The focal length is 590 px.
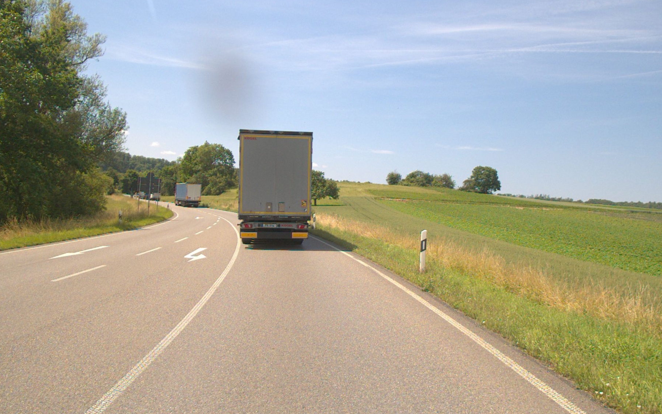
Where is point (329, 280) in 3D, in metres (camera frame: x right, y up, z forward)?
(-0.02, -1.49, 12.52)

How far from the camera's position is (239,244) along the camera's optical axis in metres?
22.9

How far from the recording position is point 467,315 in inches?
341

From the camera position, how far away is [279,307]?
29.9 ft

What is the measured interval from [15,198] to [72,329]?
89.1 ft

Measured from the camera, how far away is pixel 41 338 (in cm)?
684

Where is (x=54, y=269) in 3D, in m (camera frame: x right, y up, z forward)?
(-6.34, -1.36, 13.65)

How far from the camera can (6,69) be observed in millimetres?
29500

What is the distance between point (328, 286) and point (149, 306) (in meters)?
3.67

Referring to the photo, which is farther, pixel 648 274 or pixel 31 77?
pixel 31 77

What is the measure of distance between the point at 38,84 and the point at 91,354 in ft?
96.5

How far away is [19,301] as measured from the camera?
937 cm

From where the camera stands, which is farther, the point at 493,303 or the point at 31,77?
the point at 31,77

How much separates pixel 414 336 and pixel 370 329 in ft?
2.06

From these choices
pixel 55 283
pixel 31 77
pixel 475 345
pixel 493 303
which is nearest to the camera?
pixel 475 345

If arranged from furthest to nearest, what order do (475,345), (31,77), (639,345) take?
(31,77) > (475,345) > (639,345)

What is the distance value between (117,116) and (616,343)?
4790cm

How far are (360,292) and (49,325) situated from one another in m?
5.16

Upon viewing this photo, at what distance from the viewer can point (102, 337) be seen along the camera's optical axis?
272 inches

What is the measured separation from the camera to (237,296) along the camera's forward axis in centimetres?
1006

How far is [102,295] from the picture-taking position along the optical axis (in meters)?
10.0

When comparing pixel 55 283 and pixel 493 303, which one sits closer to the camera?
pixel 493 303

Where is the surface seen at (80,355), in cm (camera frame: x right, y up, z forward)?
(-257, -145, 609)
